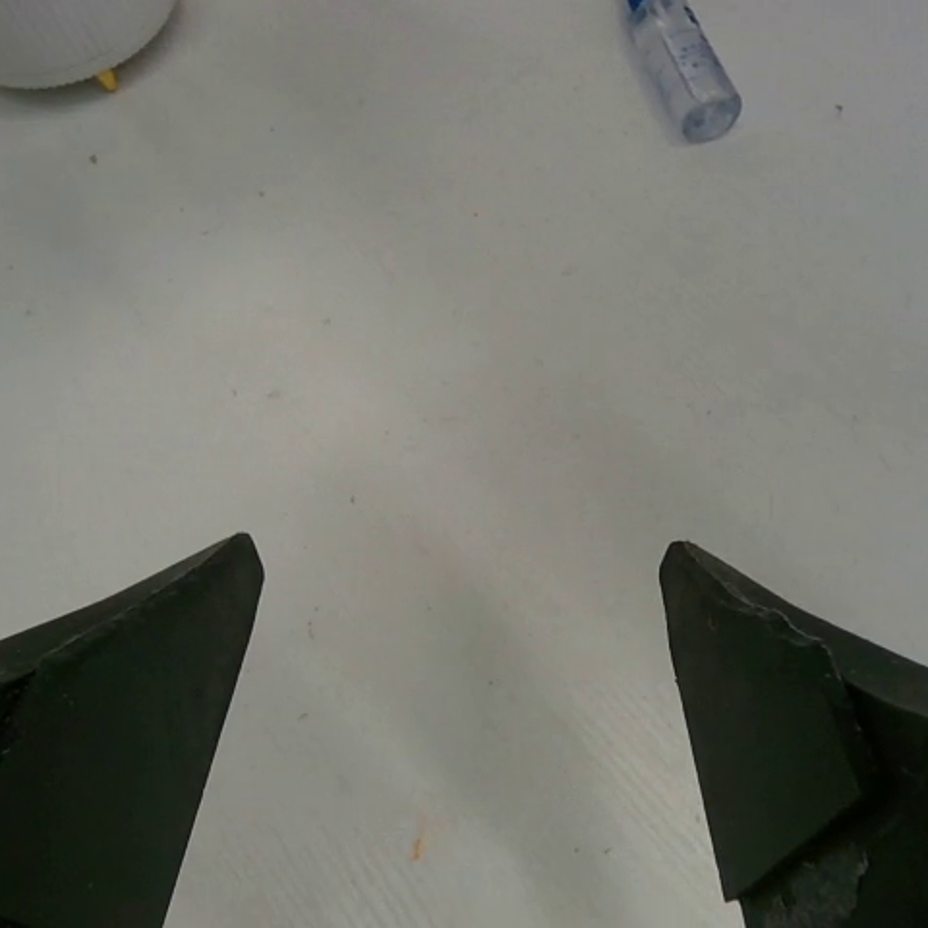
The along-axis distance from the fingertips to the bottle works out to 31.8cm.
In the photo, the bottle is found to the right of the gripper.
